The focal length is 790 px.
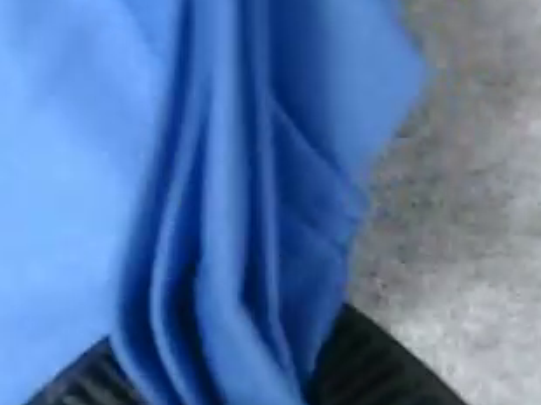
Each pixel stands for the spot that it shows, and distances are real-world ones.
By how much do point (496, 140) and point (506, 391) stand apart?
0.056 metres

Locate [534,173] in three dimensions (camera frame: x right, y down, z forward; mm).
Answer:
(45, -5, 134)

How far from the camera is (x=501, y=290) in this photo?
14.6 centimetres

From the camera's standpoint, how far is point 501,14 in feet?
0.398

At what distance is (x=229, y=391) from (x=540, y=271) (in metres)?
0.068

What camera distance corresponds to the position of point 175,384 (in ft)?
0.340

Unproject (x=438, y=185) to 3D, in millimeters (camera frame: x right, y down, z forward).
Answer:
(29, -3, 137)

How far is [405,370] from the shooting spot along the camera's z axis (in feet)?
0.357

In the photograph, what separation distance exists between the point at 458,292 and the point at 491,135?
32mm

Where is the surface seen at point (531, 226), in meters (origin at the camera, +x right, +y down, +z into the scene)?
(0.046, 0.004, 0.139)

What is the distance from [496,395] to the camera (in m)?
0.158

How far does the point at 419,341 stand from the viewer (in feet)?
0.503

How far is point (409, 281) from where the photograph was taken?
14.7 centimetres

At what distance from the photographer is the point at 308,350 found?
114mm

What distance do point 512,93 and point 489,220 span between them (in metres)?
0.024

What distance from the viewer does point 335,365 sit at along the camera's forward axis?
112mm
